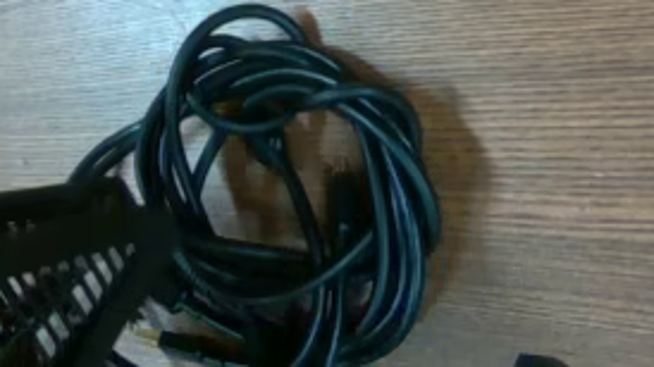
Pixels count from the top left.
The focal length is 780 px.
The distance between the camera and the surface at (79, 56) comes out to 34.4 centimeters.
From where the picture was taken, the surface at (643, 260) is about 25.0 centimeters away.
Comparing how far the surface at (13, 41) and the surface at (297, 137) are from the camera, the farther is the surface at (13, 41).
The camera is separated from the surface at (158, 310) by 33.3 centimeters.
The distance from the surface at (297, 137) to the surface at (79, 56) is 11.8 centimeters.
